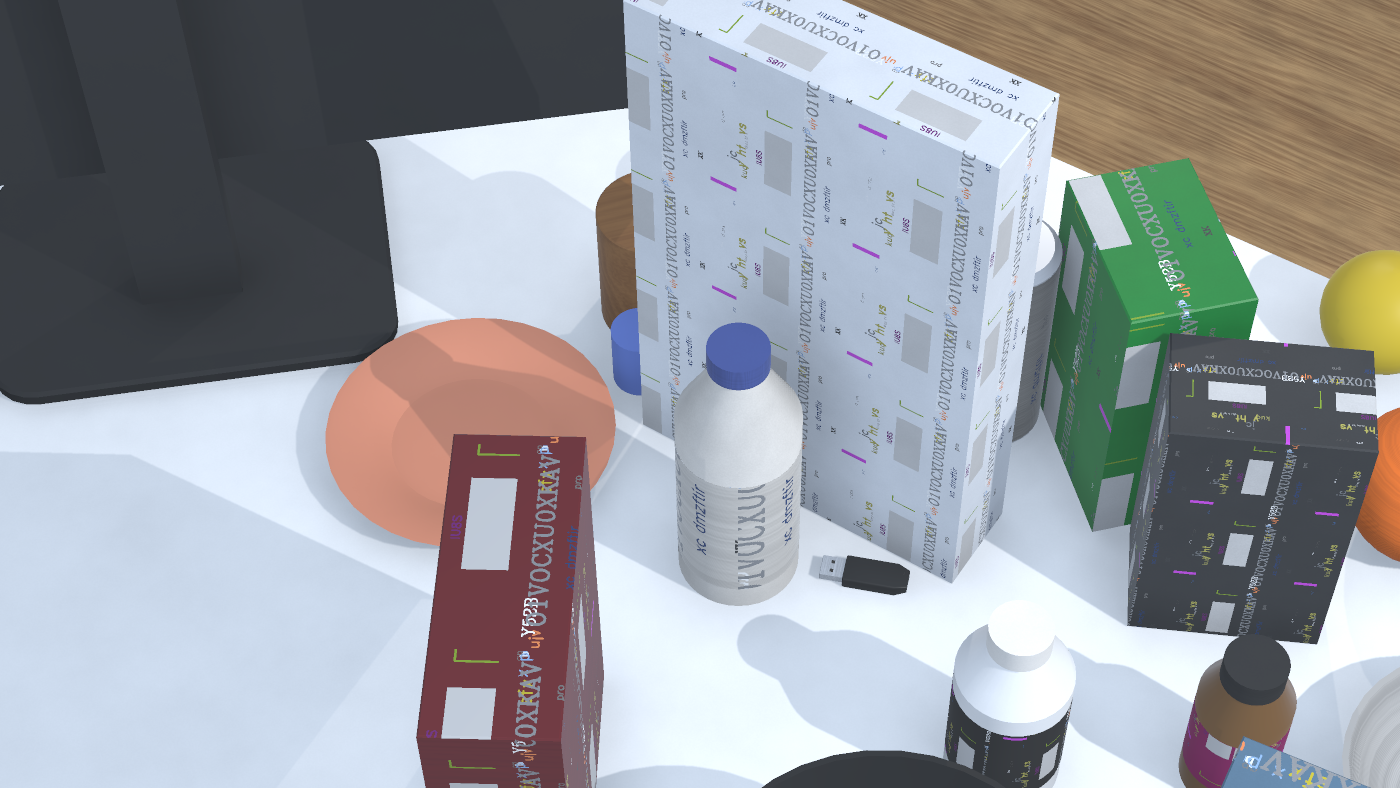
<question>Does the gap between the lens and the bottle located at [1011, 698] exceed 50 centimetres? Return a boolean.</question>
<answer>true</answer>
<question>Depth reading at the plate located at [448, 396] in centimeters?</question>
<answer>Looks like 138 centimetres.</answer>
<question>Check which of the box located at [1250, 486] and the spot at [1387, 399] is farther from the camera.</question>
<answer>The spot at [1387, 399], by depth.</answer>
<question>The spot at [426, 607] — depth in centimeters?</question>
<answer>Close to 130 centimetres.</answer>
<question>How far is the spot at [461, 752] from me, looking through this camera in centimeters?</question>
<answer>It's roughly 103 centimetres from the lens.</answer>
